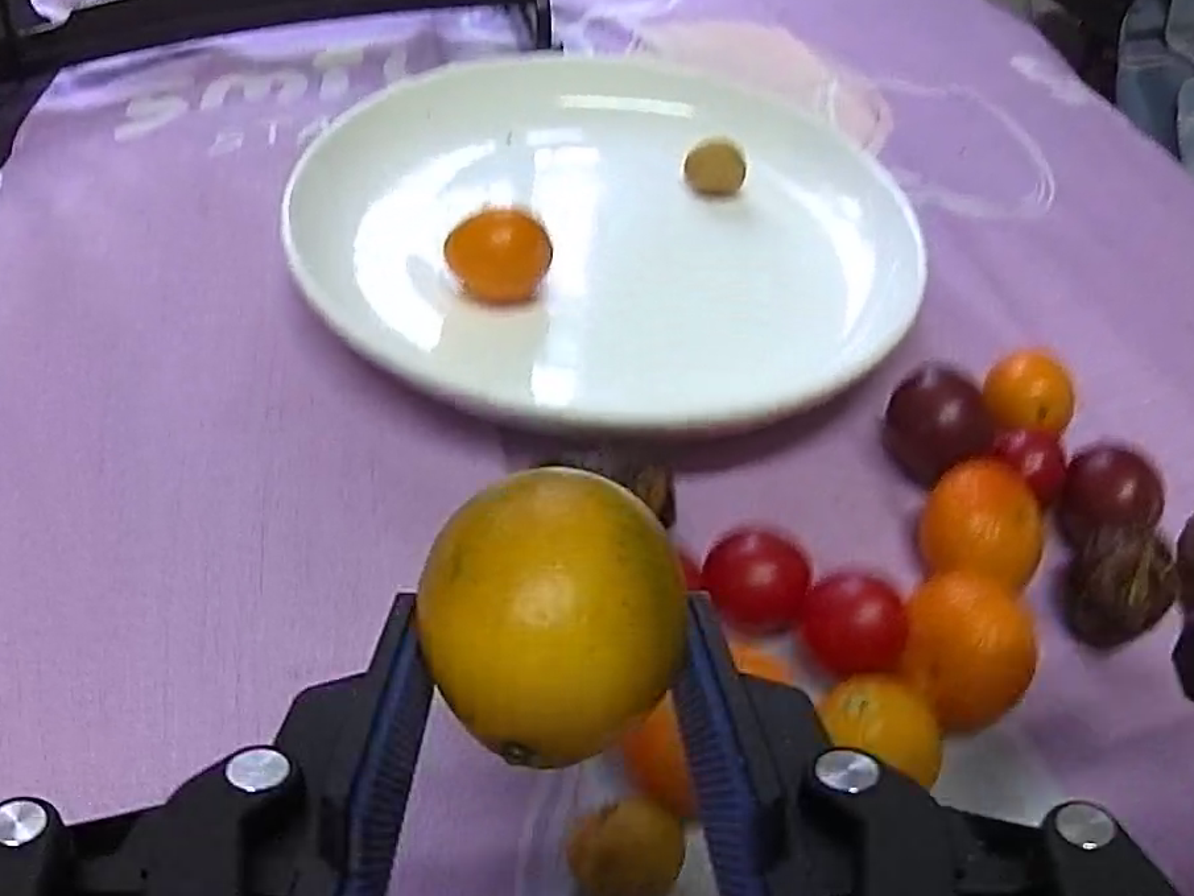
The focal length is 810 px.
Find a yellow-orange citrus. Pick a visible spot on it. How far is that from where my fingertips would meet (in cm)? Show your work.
Where the fingertips would meet: at (547, 630), depth ≈ 13.1 cm
Yellow-orange citrus: at (553, 616), depth ≈ 9.7 cm
Ahead = object depth - fingertip depth = 9.7 - 13.1 = -3.4 cm
Right of the fingertips ≈ 0.1 cm
Down from the fingertips ≈ -1.1 cm
Distance = sqrt(ahead^2 + right^2 + down^2) = sqrt((-3.4)^2 + 0.1^2 + (-1.1)^2) = 3.6 cm
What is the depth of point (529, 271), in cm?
29.1
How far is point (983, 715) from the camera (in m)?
0.184
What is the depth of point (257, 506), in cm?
24.3
